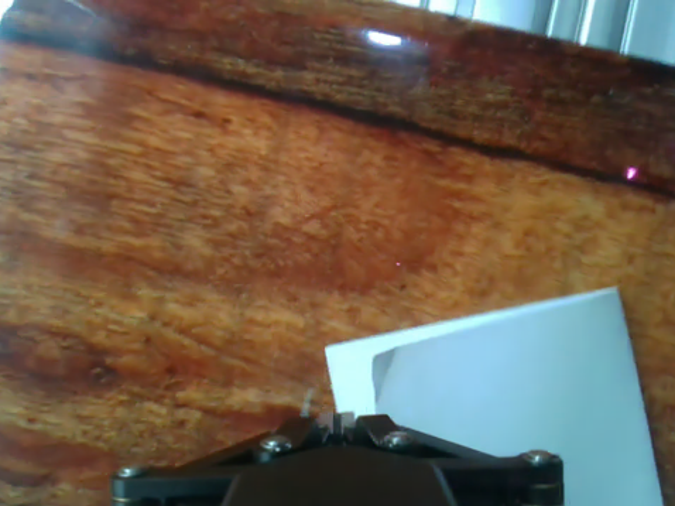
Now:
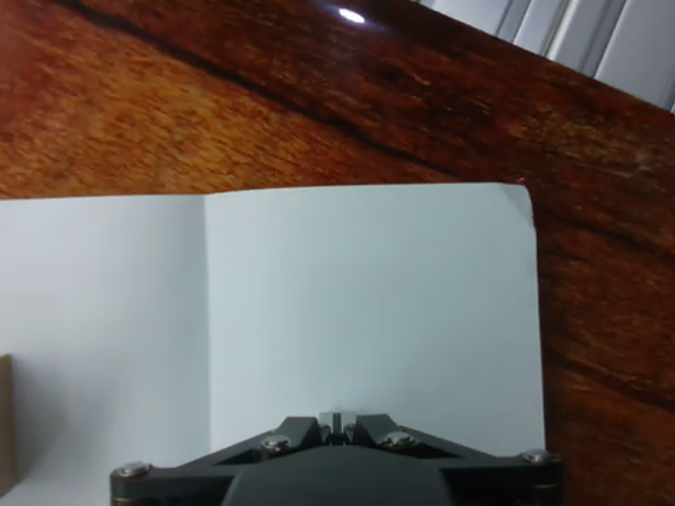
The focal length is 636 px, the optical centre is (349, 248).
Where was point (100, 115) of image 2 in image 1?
[509, 234]
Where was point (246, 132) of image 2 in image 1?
[636, 226]
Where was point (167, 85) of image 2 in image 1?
[560, 198]
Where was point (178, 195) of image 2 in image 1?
[590, 292]
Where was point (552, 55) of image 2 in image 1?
out of view
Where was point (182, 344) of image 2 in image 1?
[619, 421]
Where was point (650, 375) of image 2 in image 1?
out of view
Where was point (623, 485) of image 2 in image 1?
out of view
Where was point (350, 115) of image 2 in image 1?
out of view
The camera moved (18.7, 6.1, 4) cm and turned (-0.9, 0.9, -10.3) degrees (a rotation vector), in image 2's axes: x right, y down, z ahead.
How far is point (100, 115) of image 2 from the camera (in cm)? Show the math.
In image 1: (509, 234)
Lens distortion: small
With the camera's turn undone = (509, 234) rotated by (0.9, -0.9, 10.3) degrees = (499, 252)
Disparity in x = 499 − 100 = 399 px
Pixels from centre = 499 − 349 = 150 px
Depth = (focal length × move right − pixels from centre × move ahead) ÷ disparity = (636 × 18.7 − 150 × 4) ÷ 399 = (11893.2 − 600) ÷ 399 = 11293.2 ÷ 399 = 28.3 cm
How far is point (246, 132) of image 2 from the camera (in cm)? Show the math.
In image 1: (636, 226)
Lens distortion: small
With the camera's turn undone = (636, 226) rotated by (0.9, -0.9, 10.3) degrees = (624, 267)
Disparity in x = 624 − 246 = 378 px
Pixels from centre = 624 − 349 = 275 px
Depth = (focal length × move right − pixels from centre × move ahead) ÷ disparity = (636 × 18.7 − 275 × 4) ÷ 378 = (11893.2 − 1100) ÷ 378 = 10793.2 ÷ 378 = 28.6 cm
